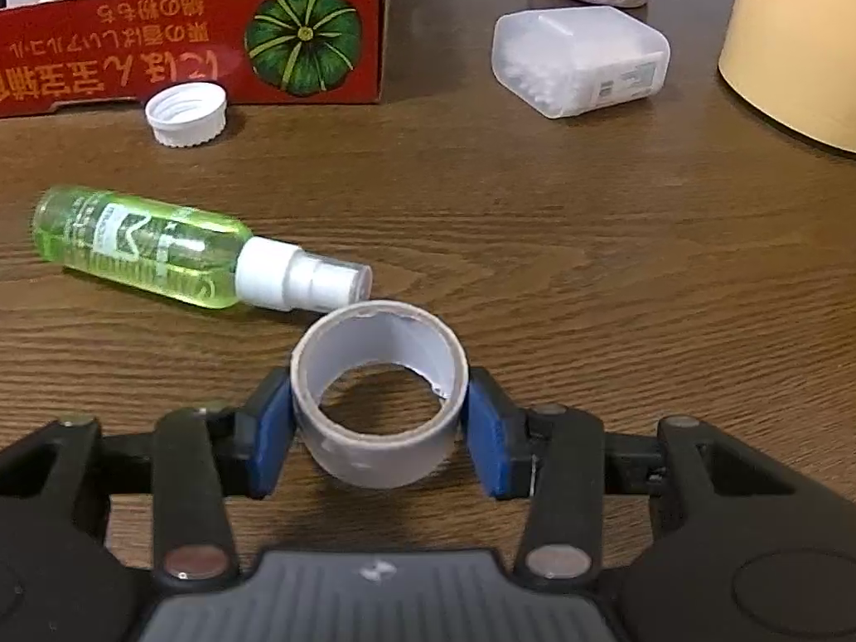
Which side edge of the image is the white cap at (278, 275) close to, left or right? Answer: left
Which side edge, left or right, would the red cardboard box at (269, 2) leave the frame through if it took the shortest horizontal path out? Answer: left
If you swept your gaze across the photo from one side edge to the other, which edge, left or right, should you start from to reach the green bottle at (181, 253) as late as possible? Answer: right
